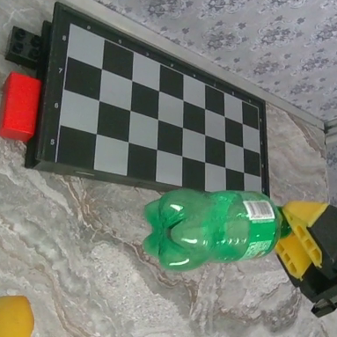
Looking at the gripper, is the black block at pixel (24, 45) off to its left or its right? Left
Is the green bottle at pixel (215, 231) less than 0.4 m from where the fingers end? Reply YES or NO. YES
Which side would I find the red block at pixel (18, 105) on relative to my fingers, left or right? Left
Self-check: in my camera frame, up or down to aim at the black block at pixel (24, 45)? Up
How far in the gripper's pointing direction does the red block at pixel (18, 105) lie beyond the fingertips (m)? 0.266 m
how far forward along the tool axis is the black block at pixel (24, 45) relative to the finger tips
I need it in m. 0.321 m
